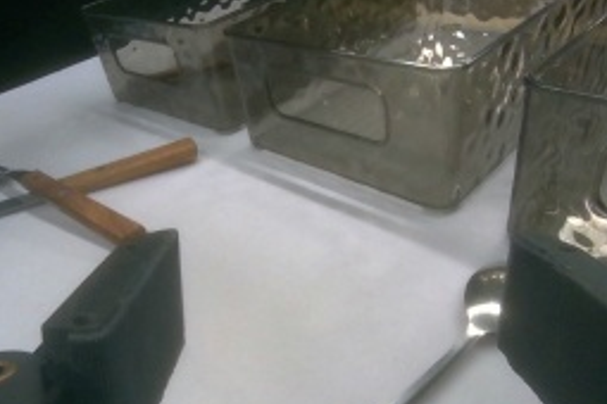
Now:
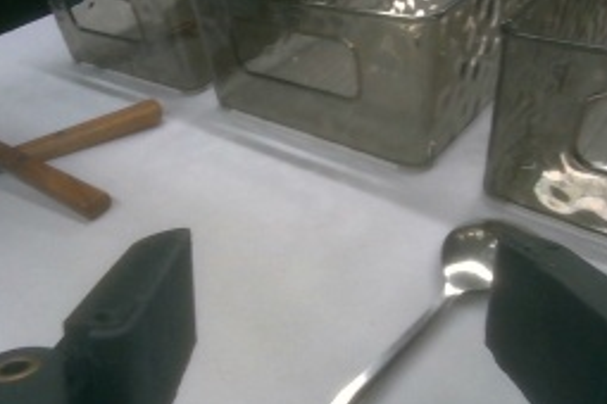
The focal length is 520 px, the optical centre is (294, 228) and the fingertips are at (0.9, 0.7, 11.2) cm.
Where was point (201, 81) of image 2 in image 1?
[235, 122]
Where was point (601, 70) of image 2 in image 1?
out of view
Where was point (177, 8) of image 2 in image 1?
[215, 53]
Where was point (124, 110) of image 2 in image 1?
[162, 148]
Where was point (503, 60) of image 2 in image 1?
[526, 110]
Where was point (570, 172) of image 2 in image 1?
[594, 219]
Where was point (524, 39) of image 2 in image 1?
[547, 91]
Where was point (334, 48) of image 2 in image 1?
[363, 94]
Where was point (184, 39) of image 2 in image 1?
[221, 82]
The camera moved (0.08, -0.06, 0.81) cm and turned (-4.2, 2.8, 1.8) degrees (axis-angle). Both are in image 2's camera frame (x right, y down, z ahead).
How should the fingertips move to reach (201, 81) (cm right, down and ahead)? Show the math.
In image 1: (235, 122)
Lens distortion: small
Corrected for the turn = (235, 122) rotated by (4.2, -2.8, -1.8) degrees = (204, 83)
Parallax in x = 204 - 201 = 3 px, too small to triangulate
Estimated depth ≈ 34.8 cm
Right of the camera = (x - centre x) × depth / focal length = (201 - 294) × 34.8 / 520 = -6.2 cm
Down from the camera = (y - centre y) × depth / focal length = (81 - 228) × 34.8 / 520 = -9.8 cm
Offset = (right, down, depth) - fingertips = (-6.2, -9.8, 34.8) - (0.9, 0.7, 11.2) = (-7.1, -10.5, 23.6) cm
Is that point where the fingertips would close? no
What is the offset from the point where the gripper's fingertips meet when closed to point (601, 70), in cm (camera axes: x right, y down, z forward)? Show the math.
In image 1: out of view, so can't triangulate
Estimated depth ≈ 16.9 cm
Right of the camera = (x - centre x) × depth / focal length = (601 - 294) × 16.9 / 520 = 10.0 cm
Down from the camera = (y - centre y) × depth / focal length = (70 - 228) × 16.9 / 520 = -5.1 cm
Offset = (right, down, depth) - fingertips = (10.0, -5.1, 16.9) - (0.9, 0.7, 11.2) = (9.1, -5.8, 5.7) cm
Is that point where the fingertips would close? no
